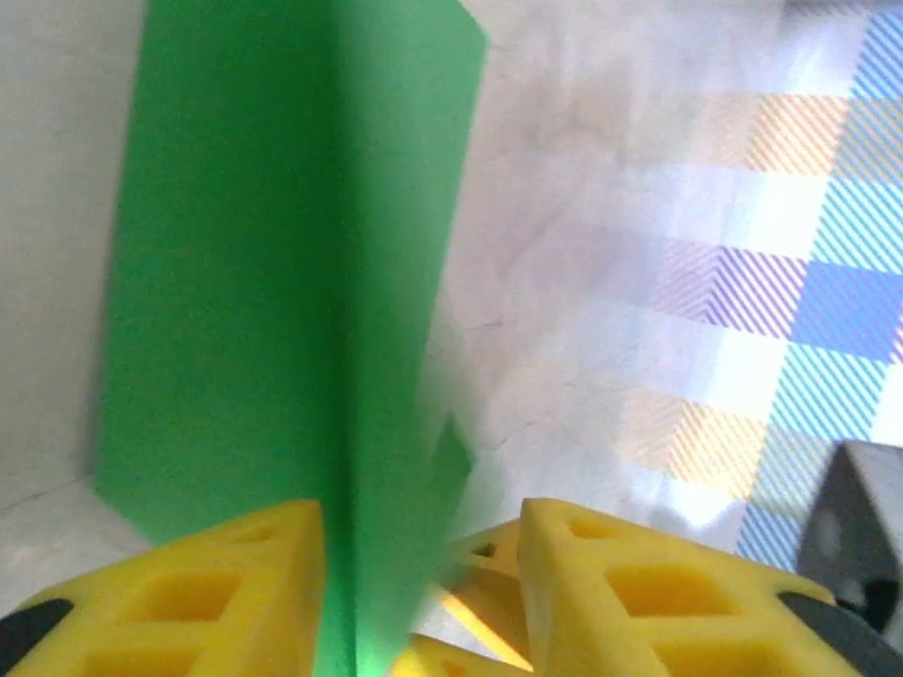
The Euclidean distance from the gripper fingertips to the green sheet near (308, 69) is 8 centimeters.
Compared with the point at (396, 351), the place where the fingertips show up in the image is lower.
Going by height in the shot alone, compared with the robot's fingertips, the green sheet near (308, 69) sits higher.
